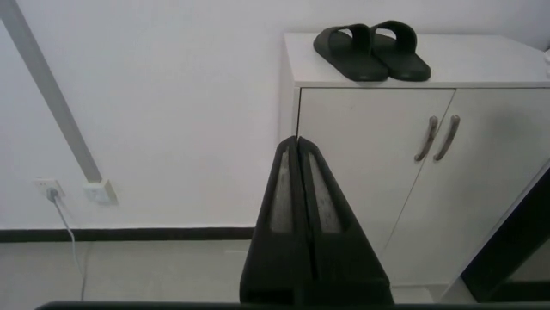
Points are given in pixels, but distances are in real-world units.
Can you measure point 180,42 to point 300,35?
My estimate is 9.8 inches.
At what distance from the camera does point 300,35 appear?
Maybe 21.8 inches.
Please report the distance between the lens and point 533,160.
19.3 inches from the camera.
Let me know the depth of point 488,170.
Point 488,170 sits about 19.5 inches away.
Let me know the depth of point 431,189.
Approximately 20.4 inches.
